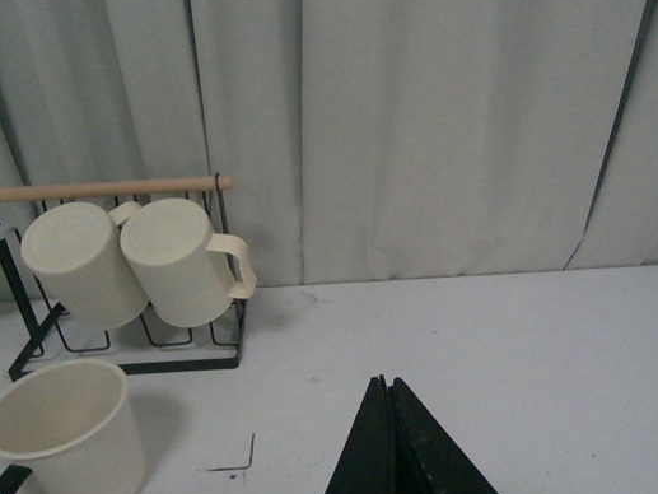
What depth does the camera see the spot at x=164, y=103 at? Tell me briefly.
=> The spot at x=164, y=103 sits 49.1 cm from the camera.
How far back from the lens is the spot at x=424, y=97? Use a full sentence.
=> Relative to the camera, the spot at x=424, y=97 sits at a depth of 51.8 cm.
Can you tell me which is farther away, the spot at x=379, y=439 or the spot at x=115, y=255? Use a full sentence.
=> Of the spot at x=379, y=439 and the spot at x=115, y=255, the more remote from the camera is the spot at x=115, y=255.
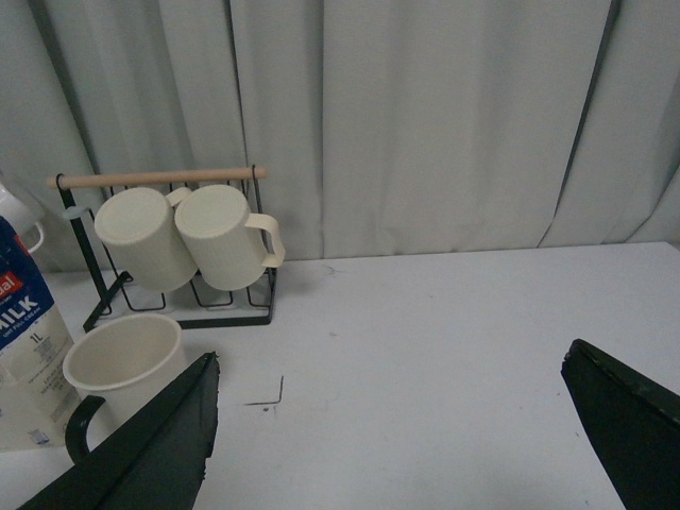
What depth does the camera see the spot at x=530, y=240 at? Tell me briefly.
=> The spot at x=530, y=240 sits 66.9 cm from the camera.
How far back from the lens is the spot at x=659, y=461? Use a full sentence.
=> Relative to the camera, the spot at x=659, y=461 sits at a depth of 7.3 cm.
Can you tell me which is farther away, the spot at x=559, y=241 or the spot at x=434, y=138? Use a full sentence.
=> Of the spot at x=559, y=241 and the spot at x=434, y=138, the more remote from the camera is the spot at x=559, y=241.
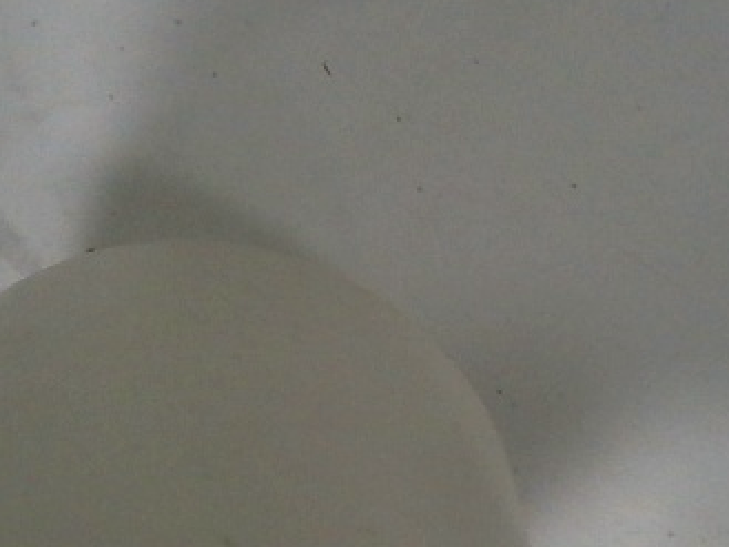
What depth does the camera see the spot at x=648, y=494 at? Tell me briefly.
=> The spot at x=648, y=494 sits 14.1 cm from the camera.
How far back from the lens is the spot at x=703, y=357? Use a full sentence.
=> Relative to the camera, the spot at x=703, y=357 sits at a depth of 13.6 cm.
